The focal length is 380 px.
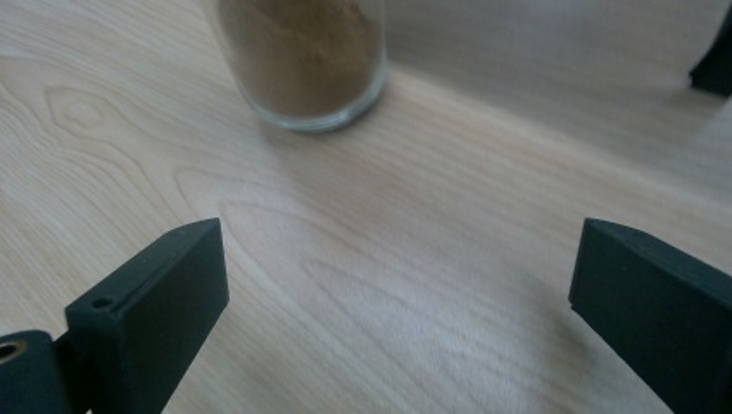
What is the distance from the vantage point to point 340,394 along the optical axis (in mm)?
78

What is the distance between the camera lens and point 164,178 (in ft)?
0.383
